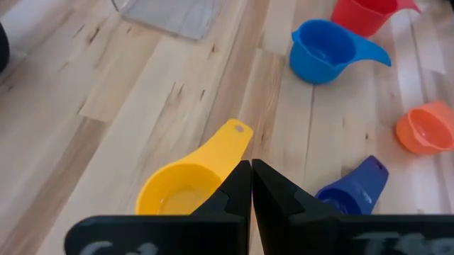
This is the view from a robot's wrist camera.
[request] Is the x-value of the yellow measuring cup at (183, 183) larger than that of the red cup at (362, 15) in the image?
[reply] no
[request] Should the operator aim the camera further right or left to frame the light blue cup at (328, 47) in the middle?
[reply] right
[request] For the yellow measuring cup at (183, 183) and the red cup at (362, 15) to be equally far from the camera by moving only the red cup at (362, 15), should the red cup at (362, 15) go toward the camera or away from the camera?
[reply] toward the camera
[request] If the arm drove the camera straight at either of the red cup at (362, 15) or the yellow measuring cup at (183, 183) at the same speed, which would leave less time to stop before impact?
[reply] the yellow measuring cup
[request] After exchanging the two side halves of this picture, would the right half contain the red cup at (362, 15)?
[reply] no
[request] A lid slides in horizontally and hides the yellow measuring cup at (183, 183) only after hiding the light blue cup at (328, 47). From which side of the image does it enter: left or right?
[reply] right
